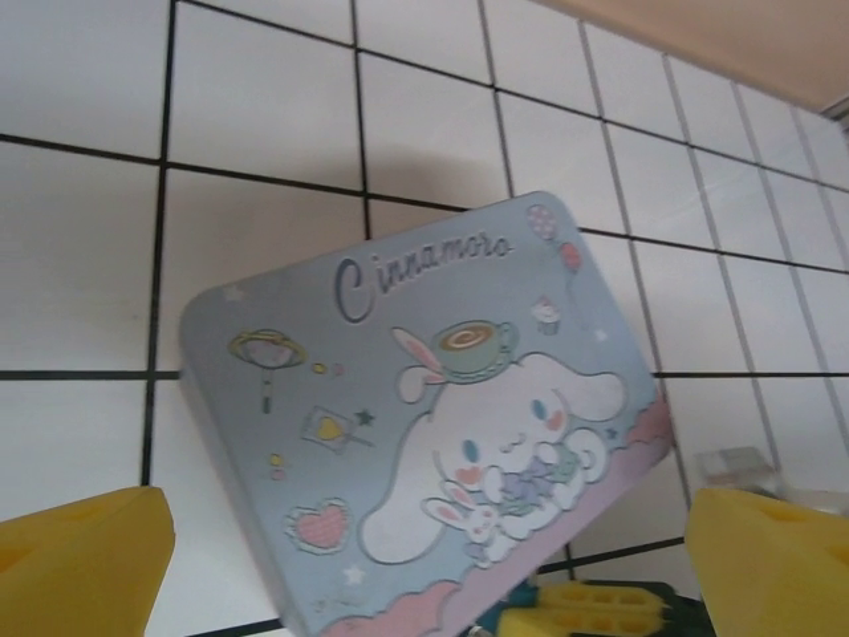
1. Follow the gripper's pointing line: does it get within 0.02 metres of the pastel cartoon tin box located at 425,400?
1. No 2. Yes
1.
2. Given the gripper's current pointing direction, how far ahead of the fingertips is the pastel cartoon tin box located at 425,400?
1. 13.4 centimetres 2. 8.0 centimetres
2.
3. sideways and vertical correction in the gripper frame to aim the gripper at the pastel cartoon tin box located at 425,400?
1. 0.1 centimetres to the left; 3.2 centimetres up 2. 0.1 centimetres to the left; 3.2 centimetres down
2.
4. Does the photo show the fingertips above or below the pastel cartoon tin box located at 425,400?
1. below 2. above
1.
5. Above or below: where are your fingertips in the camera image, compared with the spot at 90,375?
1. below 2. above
1.
